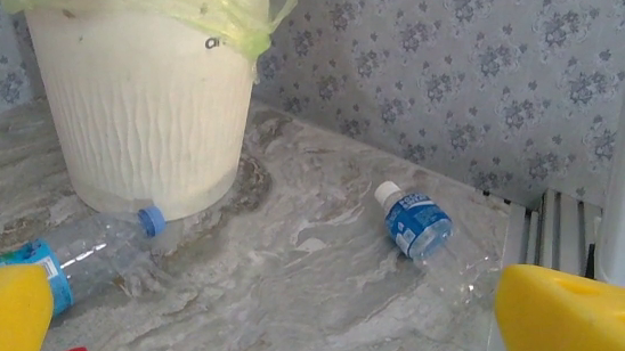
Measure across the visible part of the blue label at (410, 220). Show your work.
True size ≈ 6.1 cm
Opposite edges: (392, 237), (432, 202)
Apparent size = √((432 − 392)² + (237 − 202)²) = 53 px
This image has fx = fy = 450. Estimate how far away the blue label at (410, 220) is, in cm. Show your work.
Distance from the camera = focal length × true size / apparent size = 450 × 6.1 / 53 = 51.8 cm
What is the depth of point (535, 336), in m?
0.080
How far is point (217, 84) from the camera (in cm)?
43.7
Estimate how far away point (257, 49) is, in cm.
45.8
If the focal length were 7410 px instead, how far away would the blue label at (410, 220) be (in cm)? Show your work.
Distance from the camera = focal length × true size / apparent size = 7410 × 6.1 / 53 = 852.8 cm
